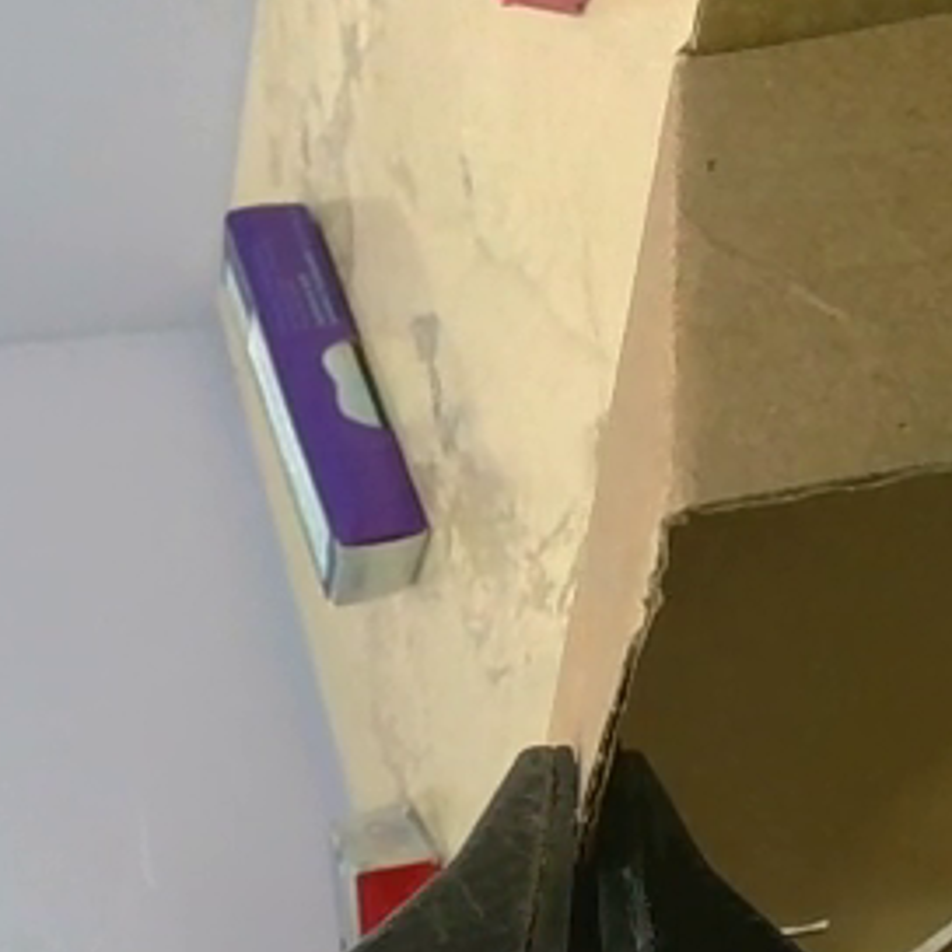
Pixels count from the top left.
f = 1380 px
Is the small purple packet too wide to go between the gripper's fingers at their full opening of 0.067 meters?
Nope
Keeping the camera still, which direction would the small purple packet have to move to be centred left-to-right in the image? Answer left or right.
Right
